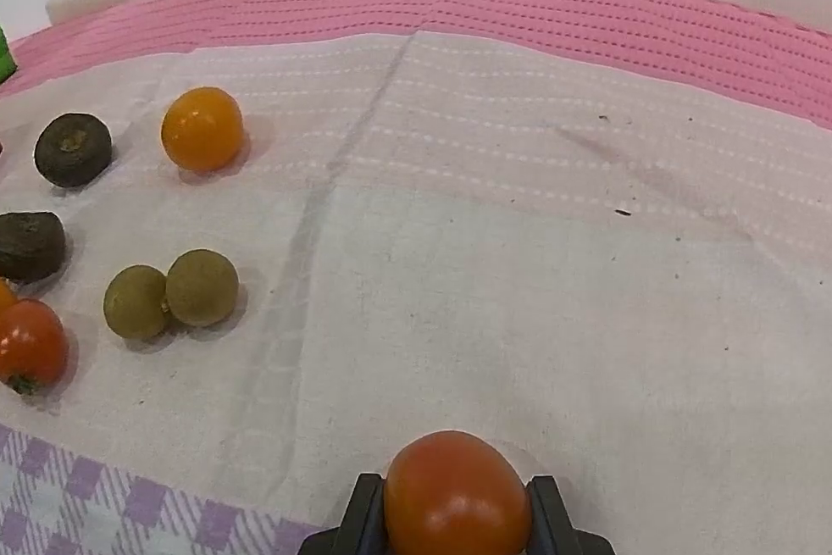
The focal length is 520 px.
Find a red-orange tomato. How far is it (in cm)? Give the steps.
Location: (455, 505)
Edges: (385, 509), (529, 509)
Size in pixels = 529 - 385 = 144 px
Real size ≈ 3.0 cm
Distance from the camera = focal length * real size / size in pixels = 520 * 3.0 / 144 = 10.8 cm
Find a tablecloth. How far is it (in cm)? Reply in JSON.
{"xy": [621, 306], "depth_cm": 15.6}
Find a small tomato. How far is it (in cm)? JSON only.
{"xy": [27, 344], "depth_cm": 12.6}
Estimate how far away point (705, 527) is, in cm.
12.2
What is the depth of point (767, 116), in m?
0.220
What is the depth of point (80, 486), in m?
0.125
